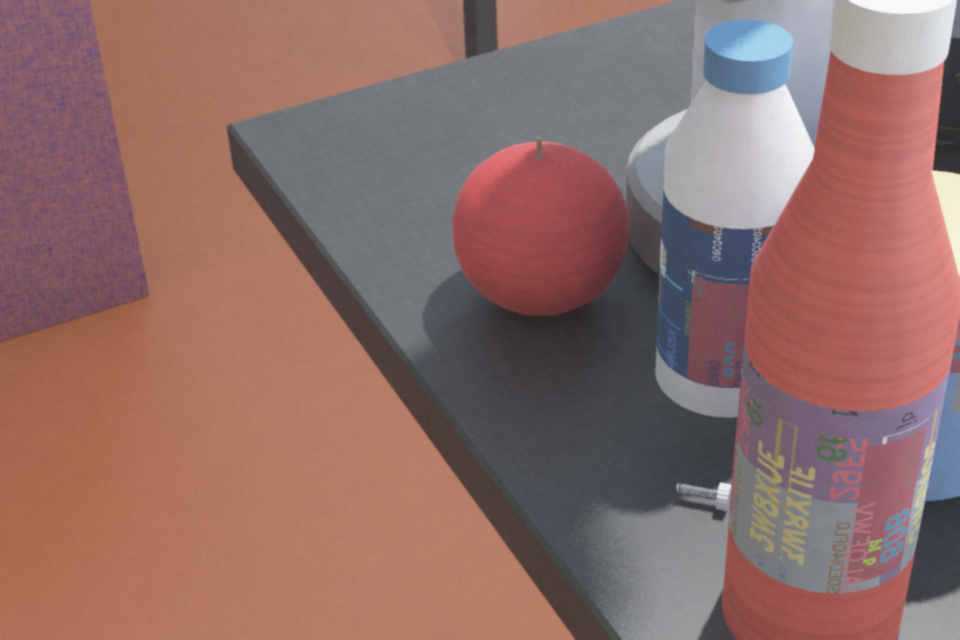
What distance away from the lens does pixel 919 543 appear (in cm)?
56.4

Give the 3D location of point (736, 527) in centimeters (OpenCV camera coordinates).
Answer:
(8.2, 6.6, 50.8)

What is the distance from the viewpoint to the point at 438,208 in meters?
0.74

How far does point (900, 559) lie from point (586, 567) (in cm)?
11.5

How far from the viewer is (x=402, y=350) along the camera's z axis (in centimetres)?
66.0

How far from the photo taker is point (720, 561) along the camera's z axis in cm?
56.0

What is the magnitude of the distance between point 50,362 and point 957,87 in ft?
4.70

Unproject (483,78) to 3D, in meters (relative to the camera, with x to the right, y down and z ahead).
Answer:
(0.002, -0.127, 0.837)

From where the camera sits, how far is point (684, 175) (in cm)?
56.5

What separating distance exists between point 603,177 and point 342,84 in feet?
6.13

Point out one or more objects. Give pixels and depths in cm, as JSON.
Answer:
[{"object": "bottle", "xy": [723, 209], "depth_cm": 56.2}]

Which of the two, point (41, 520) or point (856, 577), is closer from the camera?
point (856, 577)

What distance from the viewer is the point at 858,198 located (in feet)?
1.38

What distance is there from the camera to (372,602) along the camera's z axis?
1.62 m

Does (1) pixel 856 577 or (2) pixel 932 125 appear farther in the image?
(1) pixel 856 577

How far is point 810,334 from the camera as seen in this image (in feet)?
1.44

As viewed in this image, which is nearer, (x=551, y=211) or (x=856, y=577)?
(x=856, y=577)
